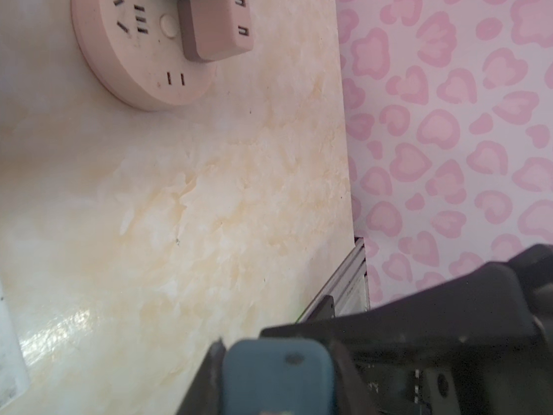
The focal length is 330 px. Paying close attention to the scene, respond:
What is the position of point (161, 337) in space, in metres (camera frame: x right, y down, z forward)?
(-0.087, 0.090, 0.261)

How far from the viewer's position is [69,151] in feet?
0.639

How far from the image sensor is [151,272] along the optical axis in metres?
0.250

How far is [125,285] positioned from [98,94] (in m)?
0.120

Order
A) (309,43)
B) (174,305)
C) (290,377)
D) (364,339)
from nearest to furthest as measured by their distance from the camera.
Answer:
(290,377)
(364,339)
(174,305)
(309,43)

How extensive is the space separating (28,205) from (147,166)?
0.080m

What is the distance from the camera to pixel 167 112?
0.256 m

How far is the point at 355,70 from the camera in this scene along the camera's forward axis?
0.652 metres

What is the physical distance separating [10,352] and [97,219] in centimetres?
8.1

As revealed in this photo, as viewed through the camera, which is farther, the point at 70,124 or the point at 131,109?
the point at 131,109

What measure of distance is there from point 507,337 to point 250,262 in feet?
0.917

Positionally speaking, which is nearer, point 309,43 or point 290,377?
point 290,377

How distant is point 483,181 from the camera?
23.47 inches

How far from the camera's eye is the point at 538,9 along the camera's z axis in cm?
49.6

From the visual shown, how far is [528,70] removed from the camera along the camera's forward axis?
523 millimetres

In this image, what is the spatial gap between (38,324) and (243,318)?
196 millimetres

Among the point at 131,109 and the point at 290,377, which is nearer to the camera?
the point at 290,377

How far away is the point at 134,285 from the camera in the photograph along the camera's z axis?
0.238 meters

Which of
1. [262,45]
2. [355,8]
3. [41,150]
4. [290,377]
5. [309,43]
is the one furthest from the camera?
[355,8]

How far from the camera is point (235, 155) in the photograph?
1.093ft

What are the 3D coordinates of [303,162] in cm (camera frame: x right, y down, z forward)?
(3.7, -6.1, 46.8)

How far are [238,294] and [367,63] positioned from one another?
0.506 metres

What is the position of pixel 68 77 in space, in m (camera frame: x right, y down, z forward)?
(-0.124, -0.073, 0.191)
